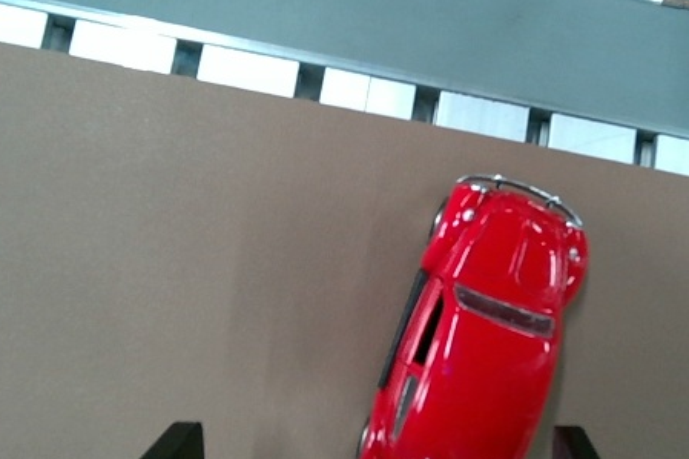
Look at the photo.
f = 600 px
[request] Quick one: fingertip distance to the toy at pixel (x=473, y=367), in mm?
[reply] approximately 34mm
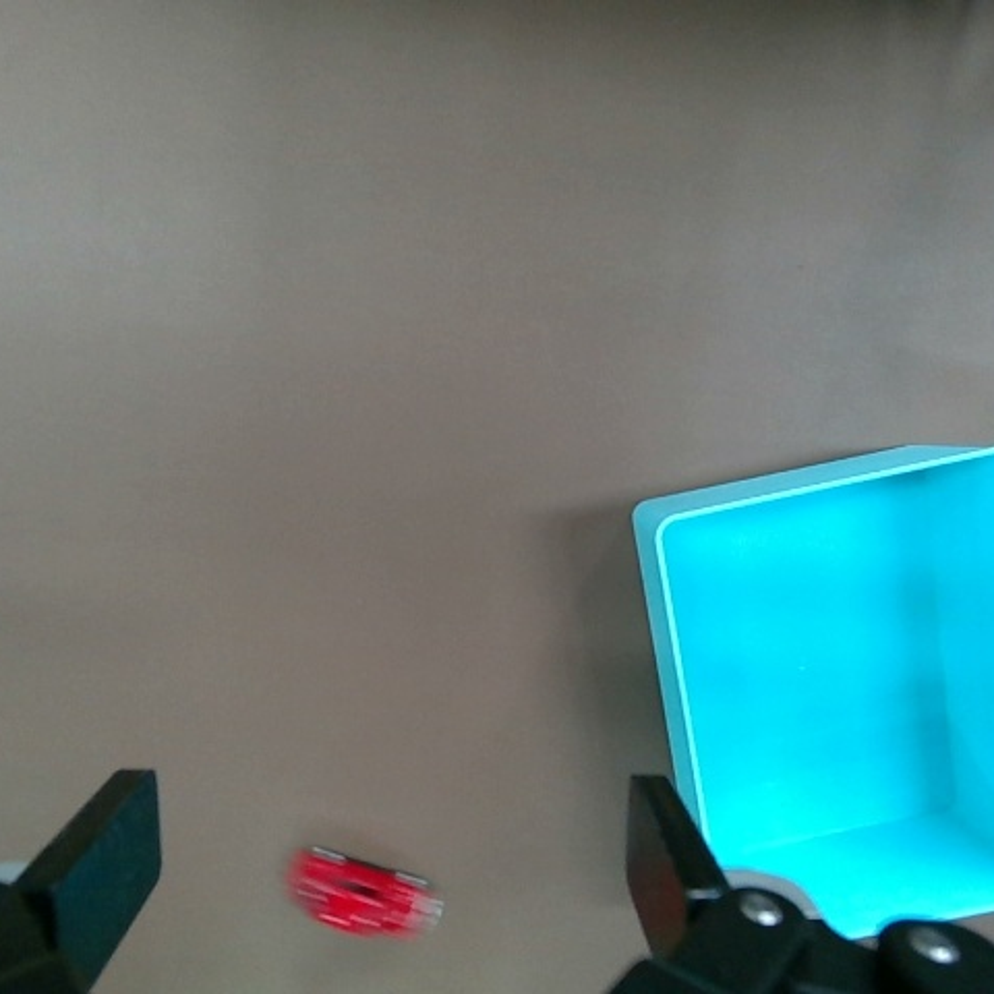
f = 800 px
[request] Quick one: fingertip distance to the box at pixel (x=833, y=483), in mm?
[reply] approximately 427mm
